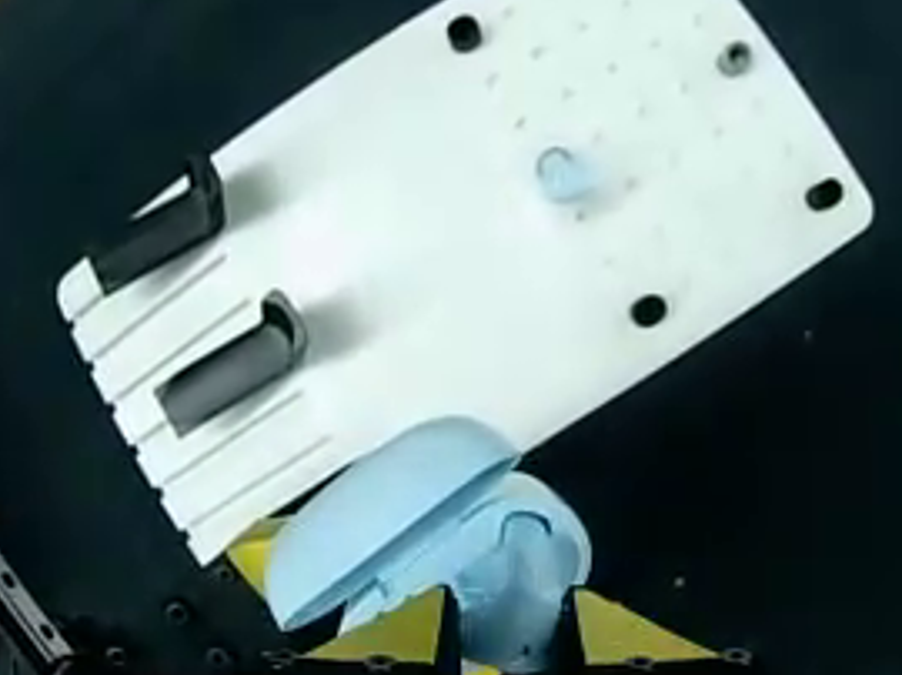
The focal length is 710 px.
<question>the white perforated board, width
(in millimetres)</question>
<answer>I'd put it at 156 millimeters.</answer>
